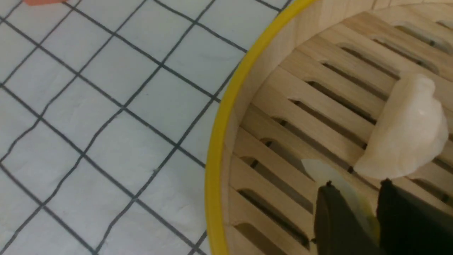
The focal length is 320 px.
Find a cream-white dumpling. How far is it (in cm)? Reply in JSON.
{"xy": [403, 134], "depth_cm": 14.8}
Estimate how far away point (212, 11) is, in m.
0.238
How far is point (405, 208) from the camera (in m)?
0.092
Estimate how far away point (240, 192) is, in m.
0.169
